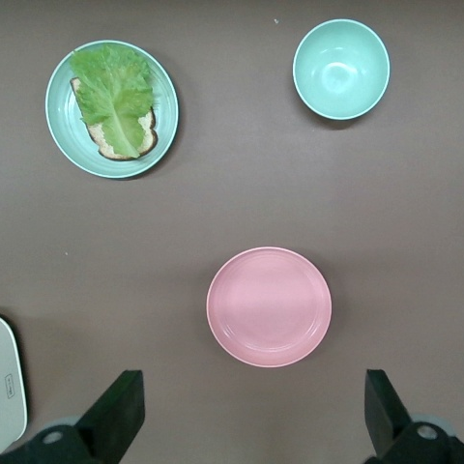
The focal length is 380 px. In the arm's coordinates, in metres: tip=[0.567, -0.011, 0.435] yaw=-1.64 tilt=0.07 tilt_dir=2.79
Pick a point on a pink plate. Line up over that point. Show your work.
Pink plate: at (269, 297)
Where the gripper would land: (278, 231)
Gap right in the image ≈ -0.018 m
Gap up in the image ≈ -0.106 m
Image right, in the arm's axes = (cos(yaw), sin(yaw)) = (cos(-1.64), sin(-1.64)) = (-0.069, -0.998)
Image up, in the arm's axes = (-sin(yaw), cos(yaw)) = (0.998, -0.069)
Move = gap right * image right + gap up * image up = -0.018 * (-0.069, -0.998) + (-0.106) * (0.998, -0.069) = (-0.105, 0.025) m
Goal = tip + move = (0.567, -0.011) + (-0.105, 0.025) = (0.462, 0.014) m
Length of the move = sqrt((-0.105)^2 + 0.025^2) = 0.108 m
Lined up before moving (within 0.02 m)? 0.108 >= 0.02, so no
